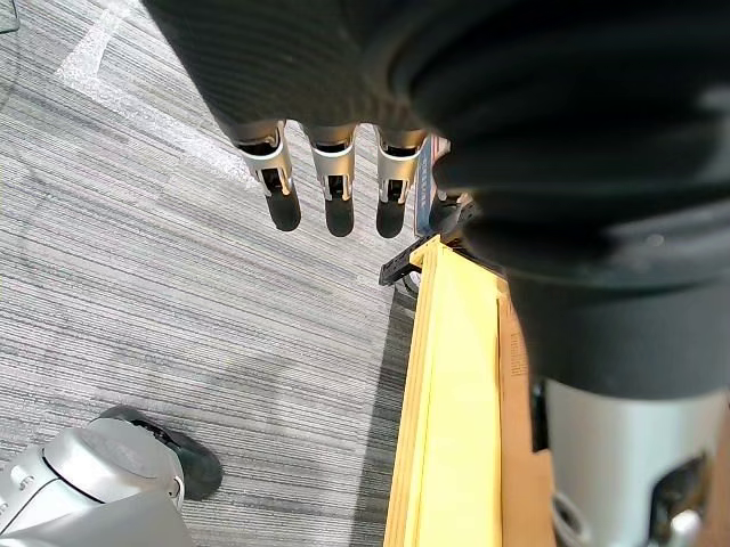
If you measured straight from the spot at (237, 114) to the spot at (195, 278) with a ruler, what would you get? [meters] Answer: 0.567
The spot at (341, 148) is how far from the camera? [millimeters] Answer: 129
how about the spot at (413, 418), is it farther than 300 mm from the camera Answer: yes
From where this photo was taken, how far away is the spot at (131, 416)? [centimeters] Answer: 48.9
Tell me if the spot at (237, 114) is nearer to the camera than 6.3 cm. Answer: no
